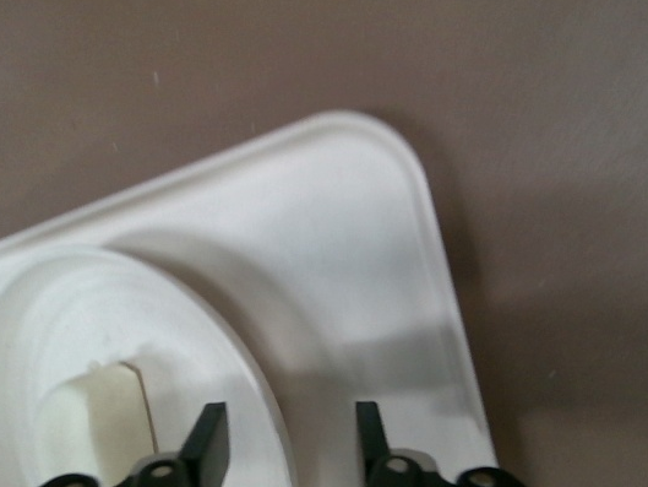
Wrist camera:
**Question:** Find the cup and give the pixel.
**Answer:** I can't see the cup here.

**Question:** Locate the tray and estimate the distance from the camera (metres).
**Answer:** (343, 239), 0.184 m

